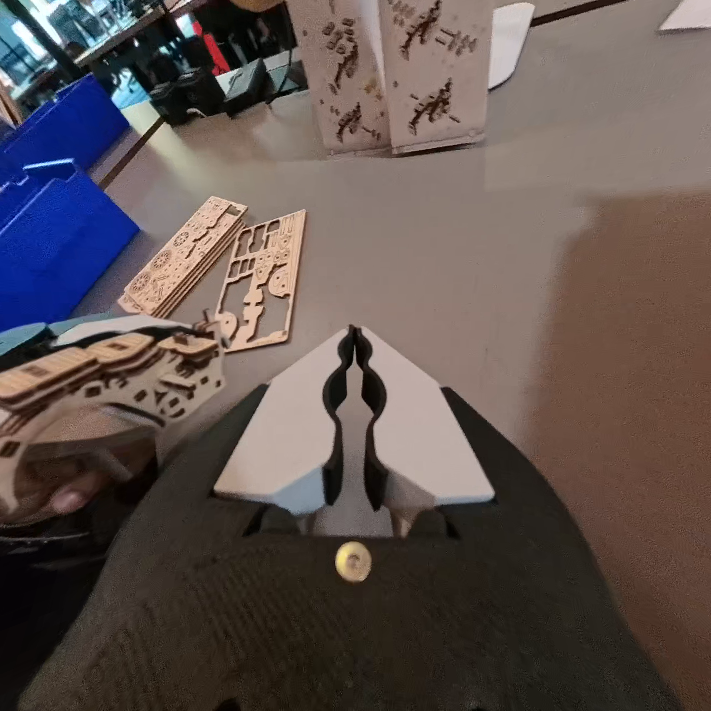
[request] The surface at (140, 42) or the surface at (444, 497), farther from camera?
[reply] the surface at (140, 42)
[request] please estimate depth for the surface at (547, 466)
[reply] 150 mm
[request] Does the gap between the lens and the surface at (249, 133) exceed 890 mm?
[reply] no
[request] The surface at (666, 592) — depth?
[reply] 118 mm
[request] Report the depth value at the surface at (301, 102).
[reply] 460 mm
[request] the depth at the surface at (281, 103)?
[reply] 487 mm
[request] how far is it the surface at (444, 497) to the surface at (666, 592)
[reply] 134 mm
